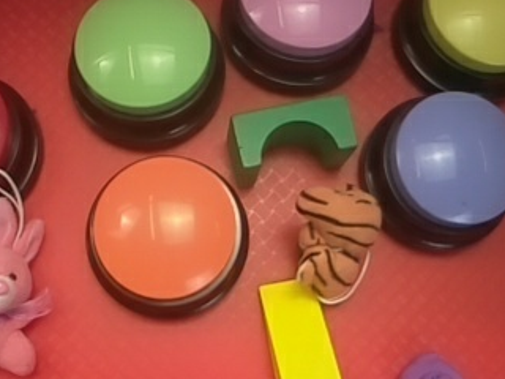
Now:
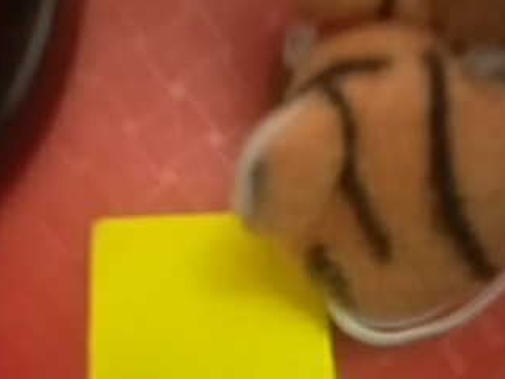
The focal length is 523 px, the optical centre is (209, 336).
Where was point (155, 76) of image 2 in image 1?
[267, 250]
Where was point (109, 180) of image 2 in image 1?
[260, 276]
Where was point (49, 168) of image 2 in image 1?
[246, 276]
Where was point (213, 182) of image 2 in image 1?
[286, 273]
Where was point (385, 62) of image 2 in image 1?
[319, 252]
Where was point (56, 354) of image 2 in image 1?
[254, 320]
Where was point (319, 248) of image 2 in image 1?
[313, 285]
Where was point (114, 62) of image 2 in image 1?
[257, 248]
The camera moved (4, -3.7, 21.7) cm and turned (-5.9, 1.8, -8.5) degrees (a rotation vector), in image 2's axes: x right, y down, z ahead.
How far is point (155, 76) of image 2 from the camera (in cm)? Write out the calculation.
In image 1: (267, 250)
Lens distortion: small
Without the rotation = (267, 250) rotated by (5.9, -1.8, 8.5) degrees = (268, 203)
Disparity in y = 203 - 76 = 127 px
Pixels from centre = 203 - 336 = -133 px
Depth = (focal length × move down - pixels from centre × move ahead) / disparity = (523 × (-3.7) - (-133) × 21.7) / 127 = (-1935.1 - (-2886.1)) / 127 = 951 / 127 = 7.5 cm
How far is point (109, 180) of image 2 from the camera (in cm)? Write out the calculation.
In image 1: (260, 276)
Lens distortion: small
Without the rotation = (260, 276) rotated by (5.9, -1.8, 8.5) degrees = (257, 228)
Disparity in x = 257 - 109 = 148 px
Pixels from centre = 257 - 209 = 48 px
Depth = (focal length × move right - pixels from centre × move ahead) / disparity = (523 × 4 - 48 × 21.7) / 148 = (2092 - 1041.6) / 148 = 1050.4 / 148 = 7.1 cm
